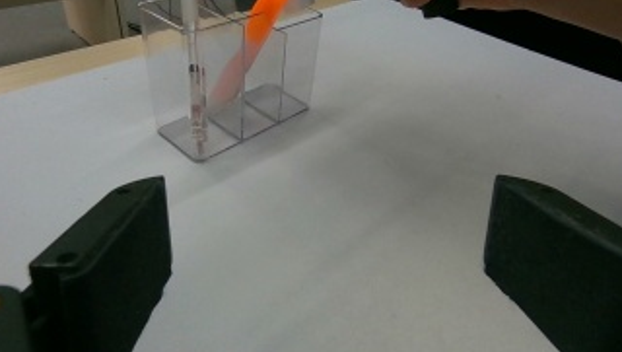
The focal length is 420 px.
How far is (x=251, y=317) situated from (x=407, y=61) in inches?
14.37

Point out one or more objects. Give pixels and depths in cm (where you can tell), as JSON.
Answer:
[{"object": "orange marker", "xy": [253, 32], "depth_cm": 27.9}, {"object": "clear plastic organiser", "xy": [238, 72]}, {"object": "white pen", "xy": [189, 32], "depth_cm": 24.6}]

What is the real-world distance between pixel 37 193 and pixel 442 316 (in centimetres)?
26.0

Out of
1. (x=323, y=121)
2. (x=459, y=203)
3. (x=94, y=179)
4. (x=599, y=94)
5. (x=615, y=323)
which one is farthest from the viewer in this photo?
(x=599, y=94)

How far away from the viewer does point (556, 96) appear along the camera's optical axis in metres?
0.454

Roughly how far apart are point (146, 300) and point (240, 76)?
0.748 feet

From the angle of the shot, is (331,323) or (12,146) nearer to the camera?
(331,323)

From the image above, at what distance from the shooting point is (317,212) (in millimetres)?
282

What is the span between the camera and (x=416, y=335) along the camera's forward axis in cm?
22.2

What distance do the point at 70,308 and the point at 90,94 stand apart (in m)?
0.355

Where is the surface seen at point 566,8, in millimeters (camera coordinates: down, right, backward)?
(-99, 152, -253)

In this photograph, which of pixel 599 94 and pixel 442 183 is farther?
pixel 599 94

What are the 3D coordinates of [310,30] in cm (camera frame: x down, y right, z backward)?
(-11.3, -0.1, -32.3)

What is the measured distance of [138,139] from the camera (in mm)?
322

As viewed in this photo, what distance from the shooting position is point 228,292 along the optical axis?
0.747 ft

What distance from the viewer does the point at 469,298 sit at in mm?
244

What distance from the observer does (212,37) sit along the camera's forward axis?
0.837 ft

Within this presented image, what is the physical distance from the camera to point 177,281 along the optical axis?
9.04 inches
